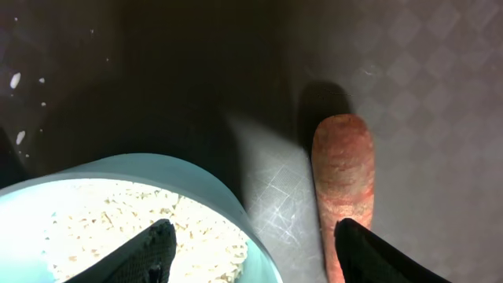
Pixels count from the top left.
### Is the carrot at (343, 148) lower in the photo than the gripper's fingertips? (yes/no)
no

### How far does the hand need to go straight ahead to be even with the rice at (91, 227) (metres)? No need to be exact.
approx. 0.02 m

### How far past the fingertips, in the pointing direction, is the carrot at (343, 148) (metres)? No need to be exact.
approx. 0.02 m

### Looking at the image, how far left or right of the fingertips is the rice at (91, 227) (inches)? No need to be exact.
3 in to the left

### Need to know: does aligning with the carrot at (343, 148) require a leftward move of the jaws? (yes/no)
no

